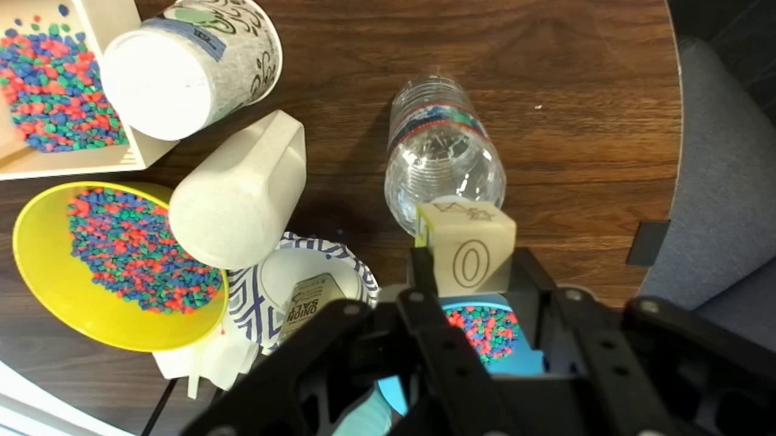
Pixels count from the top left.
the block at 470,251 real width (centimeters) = 3.0
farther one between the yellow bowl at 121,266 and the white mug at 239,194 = yellow bowl
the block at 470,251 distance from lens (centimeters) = 15.8
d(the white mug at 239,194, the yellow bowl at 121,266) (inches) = 8.5
